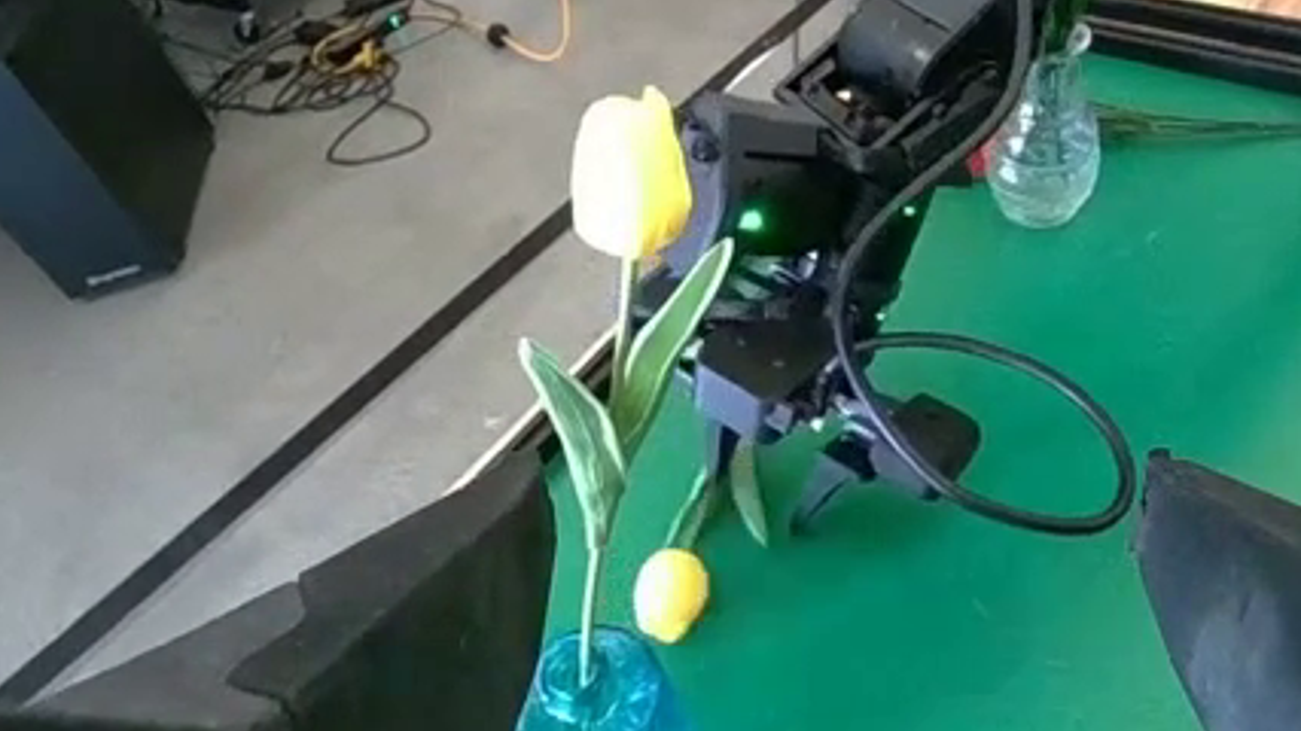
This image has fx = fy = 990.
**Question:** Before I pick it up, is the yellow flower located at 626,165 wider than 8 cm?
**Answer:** no

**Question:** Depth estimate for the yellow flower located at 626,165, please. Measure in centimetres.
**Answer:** 27.6 cm or so.

